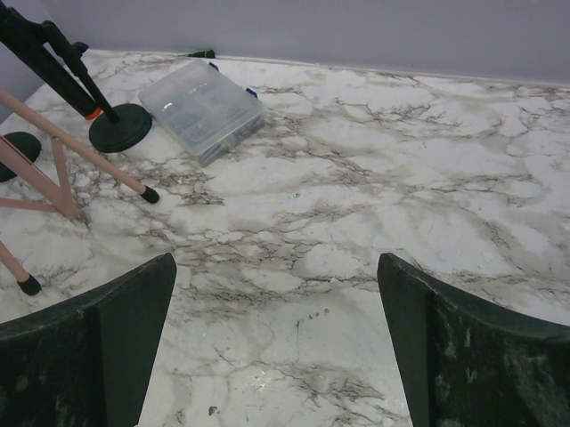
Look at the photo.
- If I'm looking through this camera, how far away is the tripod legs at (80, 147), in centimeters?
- 41.4 cm.
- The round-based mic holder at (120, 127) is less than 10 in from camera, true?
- No.
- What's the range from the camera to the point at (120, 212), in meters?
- 0.514 m.
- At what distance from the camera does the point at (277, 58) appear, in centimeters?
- 67.4 cm.
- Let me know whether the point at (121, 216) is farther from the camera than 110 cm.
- No.
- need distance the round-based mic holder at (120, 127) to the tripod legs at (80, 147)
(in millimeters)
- 202 mm.
